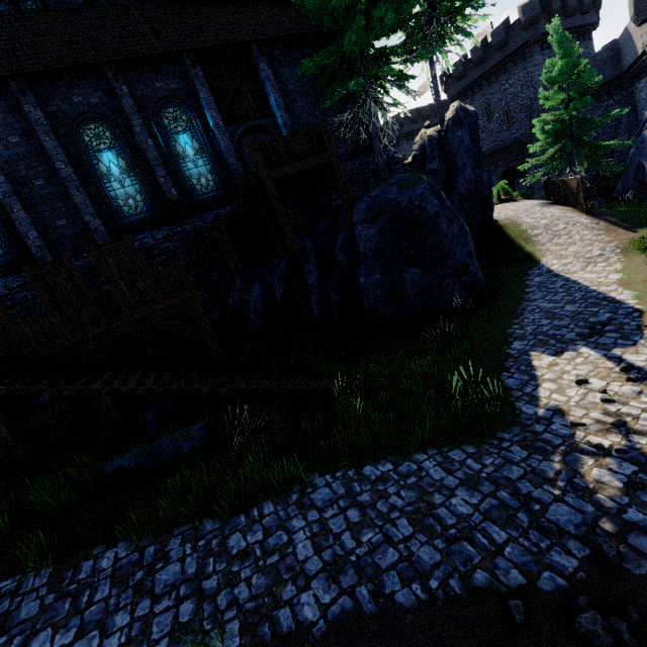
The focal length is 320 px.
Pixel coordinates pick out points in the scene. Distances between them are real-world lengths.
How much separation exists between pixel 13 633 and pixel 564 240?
22.0 meters

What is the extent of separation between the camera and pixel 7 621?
4996 millimetres

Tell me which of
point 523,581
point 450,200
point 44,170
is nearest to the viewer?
point 523,581

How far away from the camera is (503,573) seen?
432cm

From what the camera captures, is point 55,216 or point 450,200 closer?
point 55,216

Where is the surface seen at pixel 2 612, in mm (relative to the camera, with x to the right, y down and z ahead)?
(-5104, 4590, 5145)

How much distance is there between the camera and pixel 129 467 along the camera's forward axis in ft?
25.1

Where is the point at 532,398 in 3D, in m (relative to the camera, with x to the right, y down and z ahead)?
(4.86, 1.75, 7.53)

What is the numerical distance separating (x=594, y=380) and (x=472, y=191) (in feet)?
43.3

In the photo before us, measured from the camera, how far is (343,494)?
6234 millimetres

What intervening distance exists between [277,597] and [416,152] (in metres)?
18.6

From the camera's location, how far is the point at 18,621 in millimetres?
4973

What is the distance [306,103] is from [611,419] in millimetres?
16753

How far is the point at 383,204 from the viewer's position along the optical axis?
41.1 feet

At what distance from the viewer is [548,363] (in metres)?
8.53

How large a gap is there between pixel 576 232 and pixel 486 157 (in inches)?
1095

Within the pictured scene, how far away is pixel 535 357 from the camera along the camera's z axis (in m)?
9.01

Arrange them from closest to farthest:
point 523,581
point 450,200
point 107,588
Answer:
point 523,581
point 107,588
point 450,200

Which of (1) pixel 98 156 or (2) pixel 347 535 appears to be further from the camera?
(1) pixel 98 156

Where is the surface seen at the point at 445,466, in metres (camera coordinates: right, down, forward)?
(2.40, 2.82, 6.38)

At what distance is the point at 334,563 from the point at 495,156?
44.4 meters

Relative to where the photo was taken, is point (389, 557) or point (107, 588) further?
point (107, 588)

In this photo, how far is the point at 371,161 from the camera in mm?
16703
